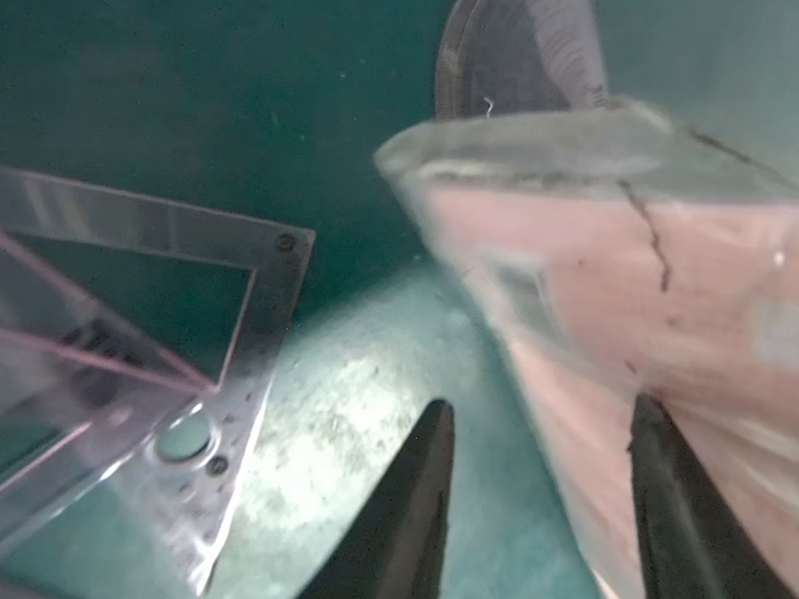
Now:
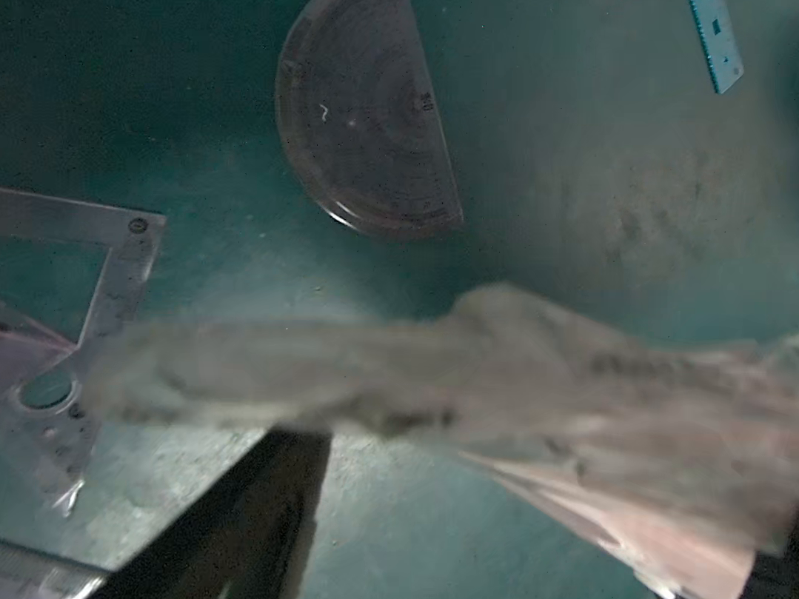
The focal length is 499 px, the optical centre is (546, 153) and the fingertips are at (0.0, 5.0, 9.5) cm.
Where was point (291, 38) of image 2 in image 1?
[455, 16]
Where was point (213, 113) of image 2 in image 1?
[369, 106]
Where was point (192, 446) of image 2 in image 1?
[338, 511]
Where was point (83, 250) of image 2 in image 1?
[224, 272]
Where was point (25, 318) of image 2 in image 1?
[162, 353]
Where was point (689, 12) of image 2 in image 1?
out of view
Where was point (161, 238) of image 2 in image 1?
[309, 259]
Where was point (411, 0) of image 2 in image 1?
out of view
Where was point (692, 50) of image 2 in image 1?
out of view
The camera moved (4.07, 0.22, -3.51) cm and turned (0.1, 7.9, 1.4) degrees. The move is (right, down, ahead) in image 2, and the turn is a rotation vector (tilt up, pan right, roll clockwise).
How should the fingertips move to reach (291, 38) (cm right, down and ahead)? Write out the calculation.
Same point in image 1: (455, 16)
Lens distortion: small
Without the rotation = (455, 16) rotated by (-0.1, -7.9, -1.4) degrees = (378, 15)
Disparity in x = 378 - 291 = 87 px
Pixels from centre = 378 - 546 = -168 px
Depth = (focal length × move right - pixels from centre × move ahead) / disparity = (499 × 4.07 - (-168) × (-3.51)) / 87 = (2030.93 - 589.68) / 87 = 1441.25 / 87 = 16.6 cm
Right of the camera ≈ -8.5 cm
Down from the camera ≈ -3.6 cm
From the fingertips = (right, down, depth) - fingertips = (-8.5, -3.6, 16.6) - (0.0, 5.0, 9.5) = (-8.5, -8.6, 7.1) cm
Between the fingers? no
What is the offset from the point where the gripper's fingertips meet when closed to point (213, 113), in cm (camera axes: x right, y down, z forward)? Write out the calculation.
Same point in image 1: (369, 106)
Lens distortion: small
Without the rotation = (369, 106) rotated by (-0.1, -7.9, -1.4) degrees = (286, 109)
Disparity in x = 286 - 213 = 73 px
Pixels from centre = 286 - 546 = -260 px
Depth = (focal length × move right - pixels from centre × move ahead) / disparity = (499 × 4.07 - (-260) × (-3.51)) / 73 = (2030.93 - 912.6) / 73 = 1118.33 / 73 = 15.3 cm
Right of the camera = (x - centre x) × depth / focal length = (213 - 546) × 15.3 / 499 = -10.2 cm
Down from the camera = (y - centre y) × depth / focal length = (113 - 153) × 15.3 / 499 = -1.2 cm
From the fingertips = (right, down, depth) - fingertips = (-10.2, -1.2, 15.3) - (0.0, 5.0, 9.5) = (-10.2, -6.2, 5.8) cm
Between the fingers? no
